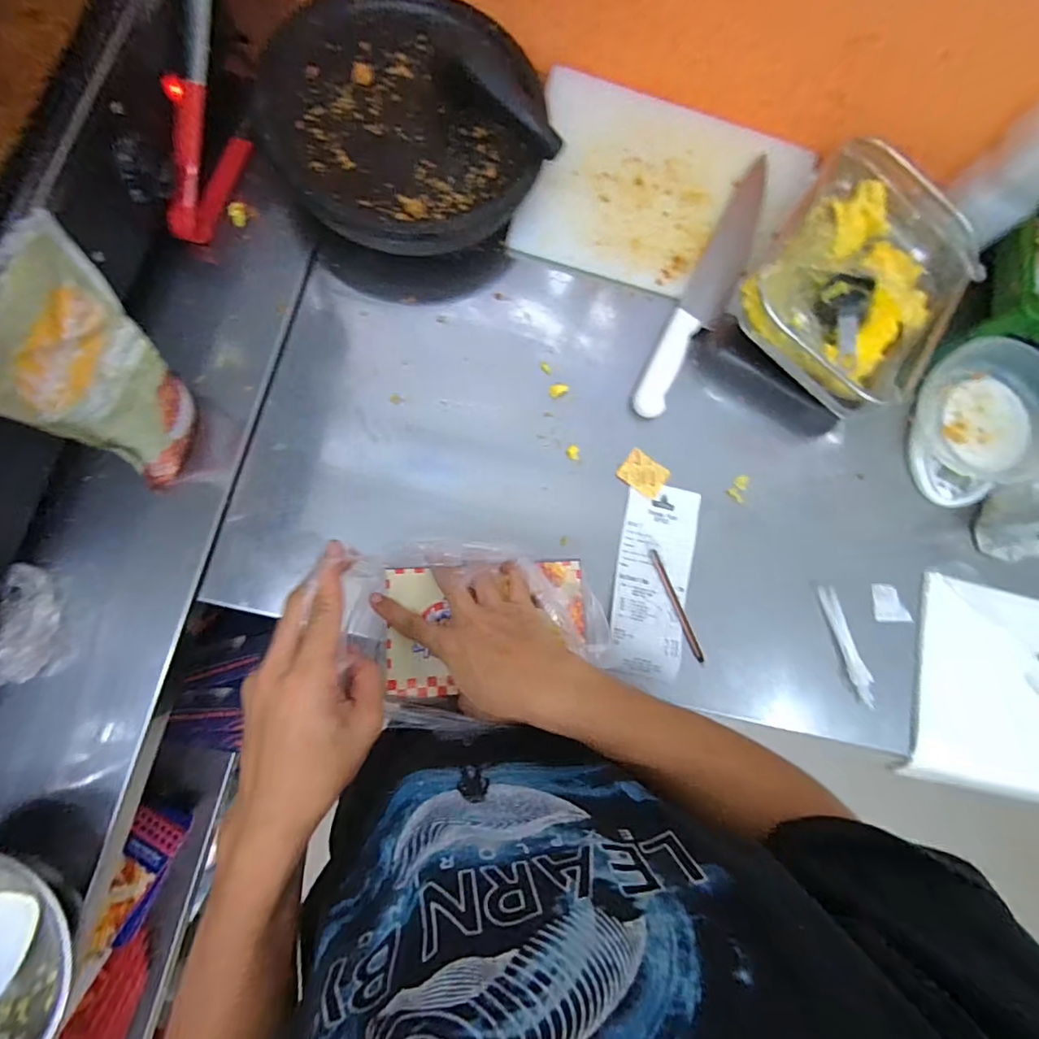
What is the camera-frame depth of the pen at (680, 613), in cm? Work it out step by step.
Edges: (651, 548), (702, 664)
Physical size parallel to the image plane: about 13.3 cm
Size in pixels = sqrt((702 - 651)^2 + (664 - 548)^2) = 127 px
Focal length: about 500 px
Distance = focal length * physical size / size in pixels = 500 * 13.3 / 127 = 52.4 cm
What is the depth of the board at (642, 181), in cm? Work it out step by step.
Edges: (546, 89), (817, 168)
Physical size parallel to the image plane: about 32.9 cm
Size in pixels = sqrt((817 - 546)^2 + (168 - 89)^2) = 282 px
Distance = focal length * physical size / size in pixels = 500 * 32.9 / 282 = 58.3 cm
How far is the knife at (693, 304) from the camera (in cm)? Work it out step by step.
Edges: (767, 166), (643, 418)
Physical size parallel to the image plane: about 32.3 cm
Size in pixels = sqrt((767 - 643)^2 + (418 - 166)^2) = 281 px
Distance = focal length * physical size / size in pixels = 500 * 32.3 / 281 = 57.5 cm
